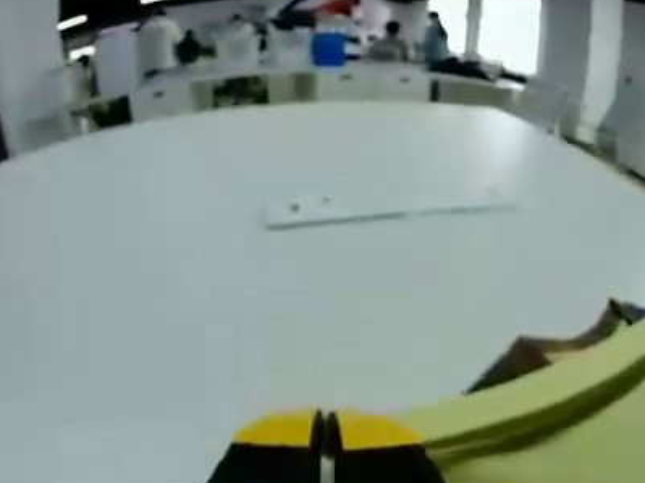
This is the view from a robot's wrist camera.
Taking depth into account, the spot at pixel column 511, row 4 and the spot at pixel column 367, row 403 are 5.83 meters apart.
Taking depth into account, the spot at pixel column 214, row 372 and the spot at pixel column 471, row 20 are 6.30 meters apart.
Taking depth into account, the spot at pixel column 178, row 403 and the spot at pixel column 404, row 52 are 4.17 meters apart.
